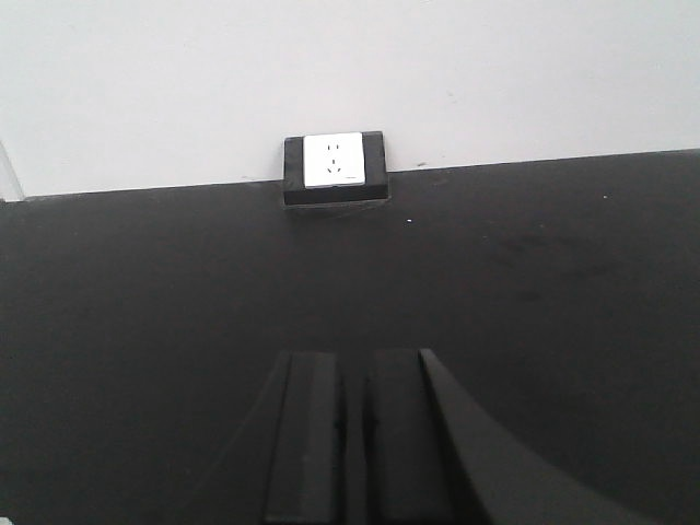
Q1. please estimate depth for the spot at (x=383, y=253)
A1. 64.6 cm or so.

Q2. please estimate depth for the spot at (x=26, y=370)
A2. 52.7 cm or so.

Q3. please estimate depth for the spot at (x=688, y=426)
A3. 41.4 cm or so.

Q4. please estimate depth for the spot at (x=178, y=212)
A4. 77.2 cm or so.

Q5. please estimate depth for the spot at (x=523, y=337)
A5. 50.8 cm or so.

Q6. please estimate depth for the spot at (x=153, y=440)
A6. 44.5 cm or so.

